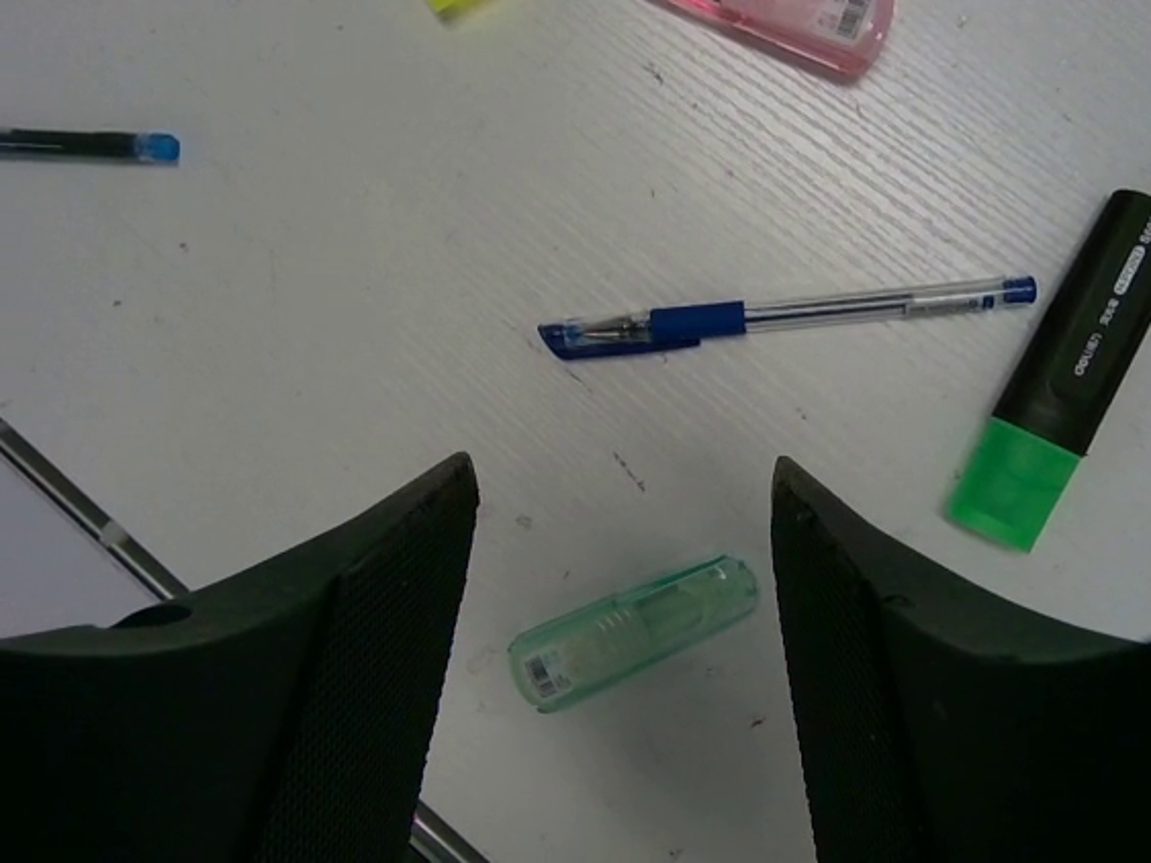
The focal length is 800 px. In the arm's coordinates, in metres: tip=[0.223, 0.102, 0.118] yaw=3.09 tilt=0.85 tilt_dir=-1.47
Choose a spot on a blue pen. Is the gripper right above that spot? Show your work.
Blue pen: pixel (661, 330)
Going straight down, the gripper lands at: (693, 418)
Offset right in the picture ≈ -0.009 m
Offset up in the picture ≈ 0.028 m
Picture right, in the arm's axes = (cos(yaw), sin(yaw)) = (cos(3.09), sin(3.09)) = (-0.999, 0.052)
Picture up, in the arm's axes = (-sin(yaw), cos(yaw)) = (-0.052, -0.999)
Move = offset right * picture right + offset up * picture up = -0.009 * (-0.999, 0.052) + 0.028 * (-0.052, -0.999) = (0.008, -0.028) m
New position = tip + move = (0.223, 0.102) + (0.008, -0.028) = (0.231, 0.074) m
Distance to move = sqrt(0.008^2 + (-0.028)^2) = 0.029 m
Lined up (within 0.02 m)? 0.029 >= 0.02, so no
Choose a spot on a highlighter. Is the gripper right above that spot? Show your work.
Highlighter: pixel (1051, 407)
Going straight down, the gripper lands at: (693, 418)
Offset right in the picture ≈ 0.103 m
Offset up in the picture ≈ 0.006 m
Picture right, in the arm's axes = (cos(yaw), sin(yaw)) = (cos(3.09), sin(3.09)) = (-0.999, 0.052)
Picture up, in the arm's axes = (-sin(yaw), cos(yaw)) = (-0.052, -0.999)
Move = offset right * picture right + offset up * picture up = 0.103 * (-0.999, 0.052) + 0.006 * (-0.052, -0.999) = (-0.103, -0.001) m
New position = tip + move = (0.223, 0.102) + (-0.103, -0.001) = (0.120, 0.101) m
Distance to move = sqrt((-0.103)^2 + (-0.001)^2) = 0.103 m
Lined up (within 0.02 m)? 0.103 >= 0.02, so no
